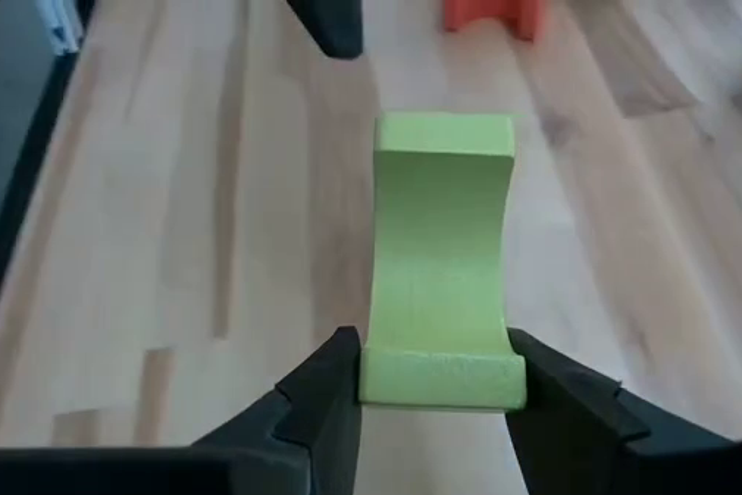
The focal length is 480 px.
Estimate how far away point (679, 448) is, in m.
0.058
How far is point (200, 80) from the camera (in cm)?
33.3
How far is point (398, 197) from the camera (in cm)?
10.3
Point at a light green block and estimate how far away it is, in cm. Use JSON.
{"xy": [441, 362], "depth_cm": 8.5}
